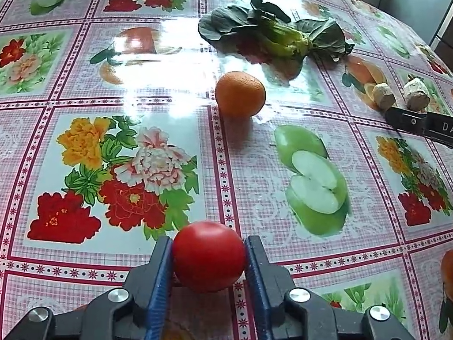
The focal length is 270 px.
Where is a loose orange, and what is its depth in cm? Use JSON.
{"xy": [240, 93], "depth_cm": 17.2}
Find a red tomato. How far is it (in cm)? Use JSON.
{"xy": [208, 257], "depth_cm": 10.3}
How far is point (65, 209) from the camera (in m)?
0.133
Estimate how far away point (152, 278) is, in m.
0.088
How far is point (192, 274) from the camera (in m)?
0.105
